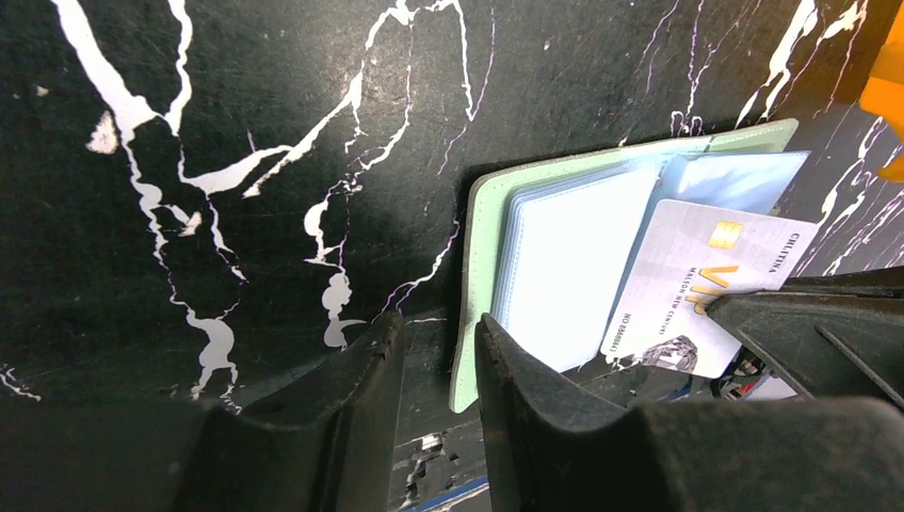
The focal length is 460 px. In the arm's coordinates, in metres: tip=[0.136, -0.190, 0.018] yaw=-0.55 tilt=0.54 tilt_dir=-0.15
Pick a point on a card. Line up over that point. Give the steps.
Card: pixel (716, 251)
Spot straight below the gripper: (428, 304)
Gap right in the picture ≈ 0.105 m
Gap up in the picture ≈ 0.003 m
Picture right, in the arm's axes = (cos(yaw), sin(yaw)) = (cos(-0.55), sin(-0.55)) = (0.853, -0.523)
Picture up, in the arm's axes = (-sin(yaw), cos(yaw)) = (0.523, 0.853)
Move = gap right × picture right + gap up × picture up = 0.105 × (0.853, -0.523) + 0.003 × (0.523, 0.853) = (0.091, -0.052) m
Goal = tip + move = (0.136, -0.190) + (0.091, -0.052) = (0.227, -0.242) m
Length of the move = √(0.091² + (-0.052)²) = 0.105 m
Lined up already (within 0.02 m)? 0.105 ≥ 0.02, so no
